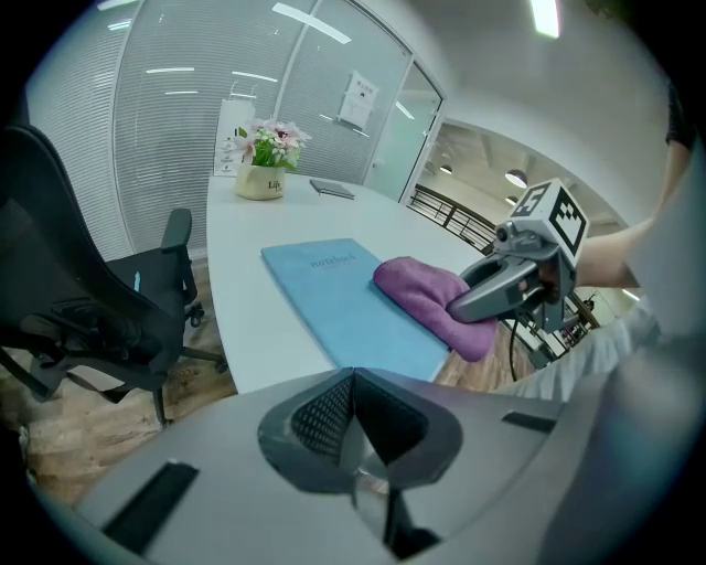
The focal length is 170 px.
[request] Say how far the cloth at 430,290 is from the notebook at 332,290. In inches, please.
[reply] 4.0 in.
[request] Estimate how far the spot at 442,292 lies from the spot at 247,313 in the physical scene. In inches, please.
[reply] 7.4 in.
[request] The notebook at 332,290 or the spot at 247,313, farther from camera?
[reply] The notebook at 332,290.
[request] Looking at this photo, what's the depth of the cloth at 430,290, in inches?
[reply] 6.5 in.
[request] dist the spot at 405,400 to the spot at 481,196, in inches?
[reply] 223.8 in.
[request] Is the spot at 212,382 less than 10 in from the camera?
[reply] No.
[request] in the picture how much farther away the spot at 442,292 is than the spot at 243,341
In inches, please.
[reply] 2.2 in.
